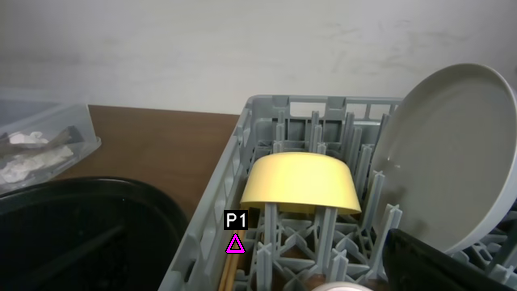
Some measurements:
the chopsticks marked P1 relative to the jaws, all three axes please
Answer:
2.3 cm left, then 14.3 cm down, then 14.1 cm forward
